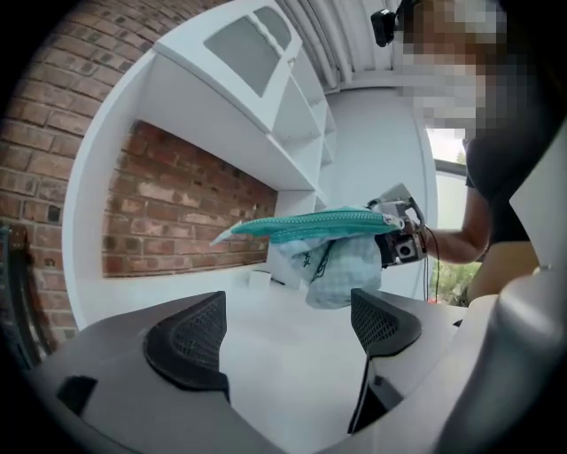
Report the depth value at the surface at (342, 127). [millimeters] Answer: Around 1033 mm
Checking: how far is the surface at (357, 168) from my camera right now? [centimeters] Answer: Around 91.3 cm
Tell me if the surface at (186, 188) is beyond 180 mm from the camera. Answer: Yes
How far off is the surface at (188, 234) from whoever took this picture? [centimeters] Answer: Around 44.1 cm
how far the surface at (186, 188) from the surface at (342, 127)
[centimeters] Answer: Around 132.7 cm
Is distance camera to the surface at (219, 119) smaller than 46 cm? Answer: Yes
